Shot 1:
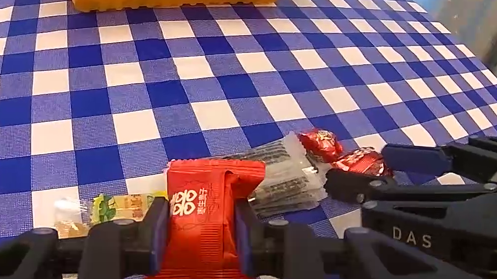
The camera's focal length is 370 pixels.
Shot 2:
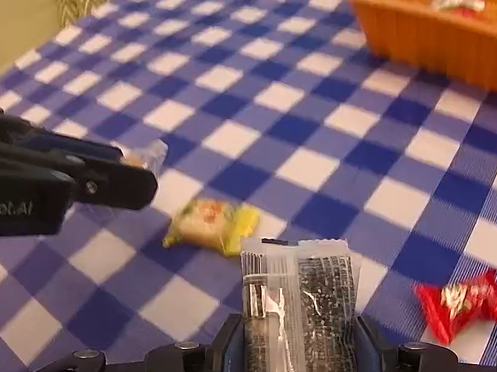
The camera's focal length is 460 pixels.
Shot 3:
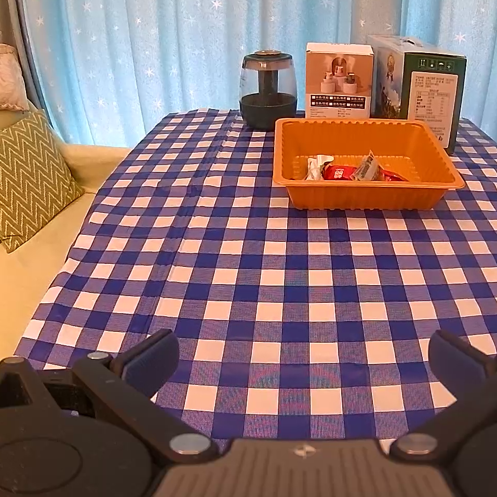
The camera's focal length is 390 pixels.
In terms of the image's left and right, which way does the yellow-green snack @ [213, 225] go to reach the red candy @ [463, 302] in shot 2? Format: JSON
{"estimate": "right"}
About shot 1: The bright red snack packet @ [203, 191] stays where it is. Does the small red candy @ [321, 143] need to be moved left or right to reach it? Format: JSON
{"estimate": "left"}
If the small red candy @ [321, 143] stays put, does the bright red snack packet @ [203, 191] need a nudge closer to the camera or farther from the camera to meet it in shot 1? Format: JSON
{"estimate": "farther"}
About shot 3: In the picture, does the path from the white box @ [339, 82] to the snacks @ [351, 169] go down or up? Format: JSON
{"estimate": "down"}
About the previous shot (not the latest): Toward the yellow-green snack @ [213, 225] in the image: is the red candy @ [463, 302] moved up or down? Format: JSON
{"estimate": "up"}
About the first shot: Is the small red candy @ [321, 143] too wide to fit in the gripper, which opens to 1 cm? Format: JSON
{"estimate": true}
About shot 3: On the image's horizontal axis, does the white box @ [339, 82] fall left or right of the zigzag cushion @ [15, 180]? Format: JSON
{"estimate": "right"}
